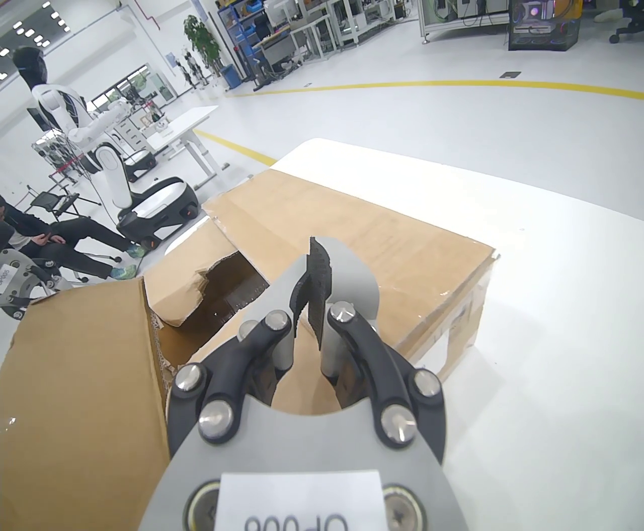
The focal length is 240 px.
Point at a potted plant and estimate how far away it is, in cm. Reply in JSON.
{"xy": [202, 41], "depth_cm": 491.7}
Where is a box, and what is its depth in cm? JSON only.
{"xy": [90, 364], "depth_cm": 19.8}
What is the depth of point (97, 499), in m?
0.13
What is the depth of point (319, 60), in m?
4.27
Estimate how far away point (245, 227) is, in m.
0.26
